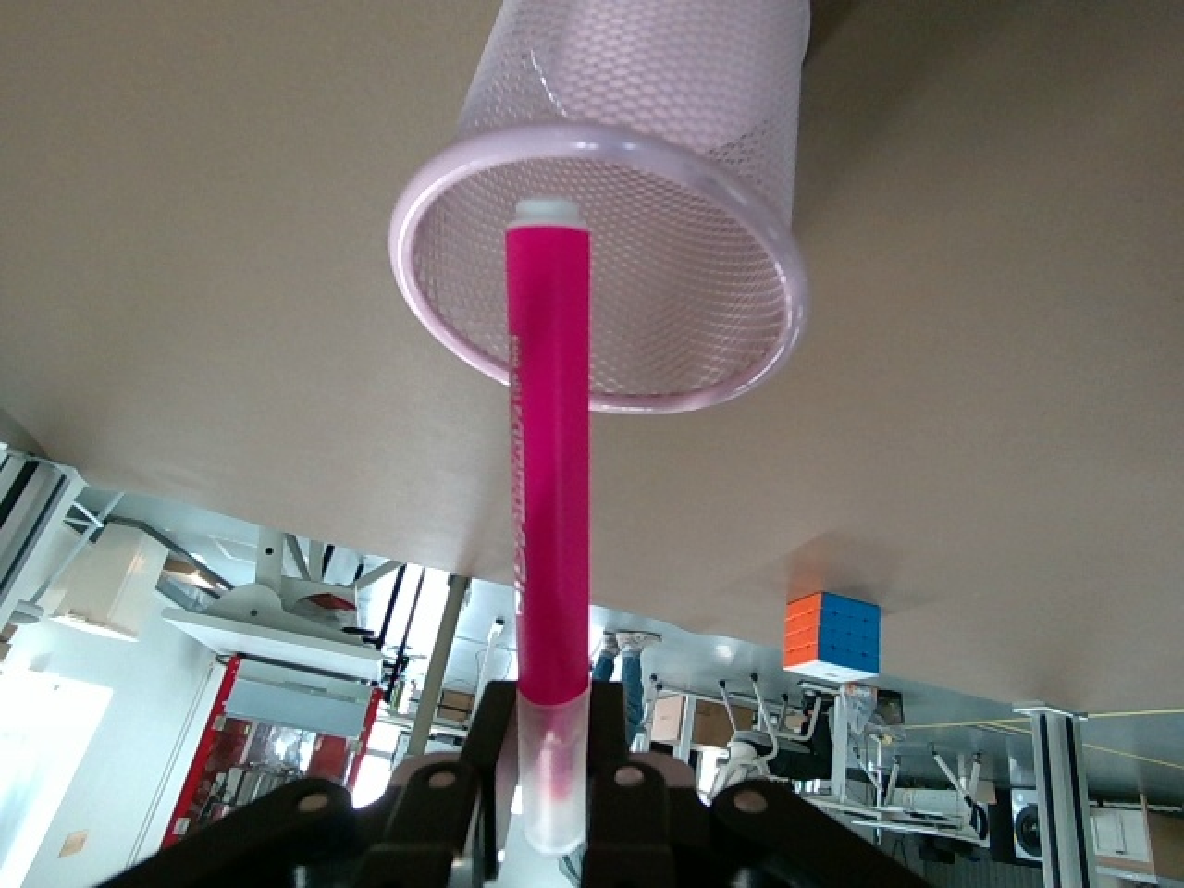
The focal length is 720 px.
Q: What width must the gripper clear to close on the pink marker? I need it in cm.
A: 1.3
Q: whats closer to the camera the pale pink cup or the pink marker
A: pink marker
